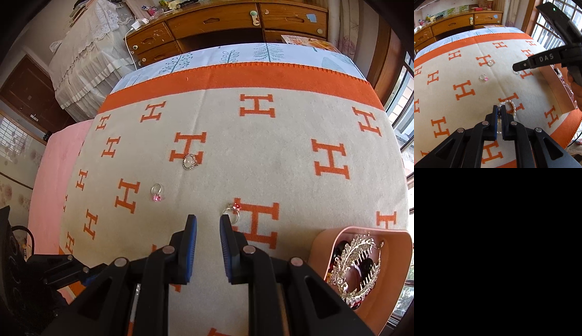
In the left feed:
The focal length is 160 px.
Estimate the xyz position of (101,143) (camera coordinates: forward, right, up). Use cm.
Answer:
(27.8, -22.6, 7.5)

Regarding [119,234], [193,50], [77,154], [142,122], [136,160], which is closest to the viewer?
[119,234]

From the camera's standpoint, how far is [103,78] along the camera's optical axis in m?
0.864

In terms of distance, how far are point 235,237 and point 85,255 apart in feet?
0.927

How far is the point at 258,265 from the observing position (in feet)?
0.207

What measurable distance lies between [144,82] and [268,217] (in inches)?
14.97

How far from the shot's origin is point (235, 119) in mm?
188

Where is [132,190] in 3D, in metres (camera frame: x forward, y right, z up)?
(0.203, -0.104, -0.017)

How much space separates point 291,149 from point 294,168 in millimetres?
23

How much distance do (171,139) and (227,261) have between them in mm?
179

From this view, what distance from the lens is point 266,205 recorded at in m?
0.144

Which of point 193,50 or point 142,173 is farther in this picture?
point 193,50

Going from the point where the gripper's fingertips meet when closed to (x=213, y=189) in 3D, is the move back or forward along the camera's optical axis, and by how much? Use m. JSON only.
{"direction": "forward", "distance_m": 0.038}

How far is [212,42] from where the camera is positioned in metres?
0.670

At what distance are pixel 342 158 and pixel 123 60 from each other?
4.259ft

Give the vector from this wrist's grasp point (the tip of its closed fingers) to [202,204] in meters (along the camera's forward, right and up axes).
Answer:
(0.036, -0.006, 0.009)

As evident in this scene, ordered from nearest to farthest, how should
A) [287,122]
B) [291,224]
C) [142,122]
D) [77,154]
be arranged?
[291,224] < [287,122] < [142,122] < [77,154]

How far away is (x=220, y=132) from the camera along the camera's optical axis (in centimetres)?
18.8

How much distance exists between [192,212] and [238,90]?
182 mm

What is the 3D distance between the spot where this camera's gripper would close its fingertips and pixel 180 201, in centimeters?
5.5

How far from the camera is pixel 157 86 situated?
277 millimetres

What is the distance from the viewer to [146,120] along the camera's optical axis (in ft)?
0.804

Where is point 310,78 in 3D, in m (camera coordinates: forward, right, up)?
(0.174, 0.164, 0.157)

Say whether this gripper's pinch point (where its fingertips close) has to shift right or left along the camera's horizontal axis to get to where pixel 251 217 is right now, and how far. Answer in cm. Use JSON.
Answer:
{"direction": "right", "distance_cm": 4.1}

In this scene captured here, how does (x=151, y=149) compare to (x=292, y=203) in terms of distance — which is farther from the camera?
(x=151, y=149)

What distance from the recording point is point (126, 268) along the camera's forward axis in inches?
2.40

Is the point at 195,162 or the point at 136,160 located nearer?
the point at 195,162
